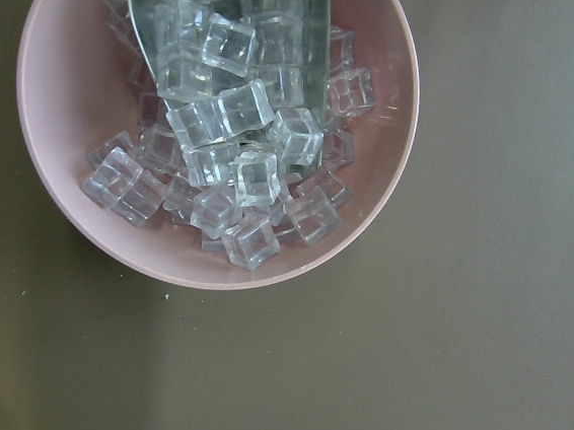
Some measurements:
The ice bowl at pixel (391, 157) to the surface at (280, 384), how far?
Approximately 192 mm.

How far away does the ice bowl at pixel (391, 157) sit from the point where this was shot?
I'd estimate 257 mm.

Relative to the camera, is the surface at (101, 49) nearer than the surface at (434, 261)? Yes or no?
yes

